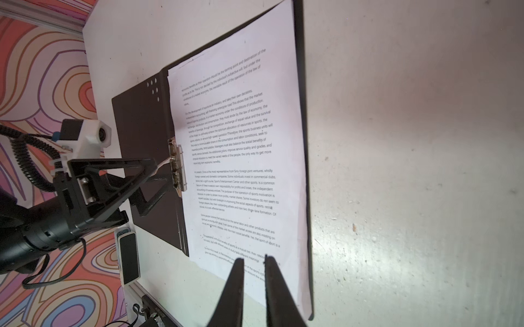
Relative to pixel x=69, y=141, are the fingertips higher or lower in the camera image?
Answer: lower
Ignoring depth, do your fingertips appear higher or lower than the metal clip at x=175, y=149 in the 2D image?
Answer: lower
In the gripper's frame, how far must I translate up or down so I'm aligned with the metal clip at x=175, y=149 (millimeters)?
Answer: 32mm down
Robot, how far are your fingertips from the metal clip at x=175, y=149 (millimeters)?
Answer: 259mm
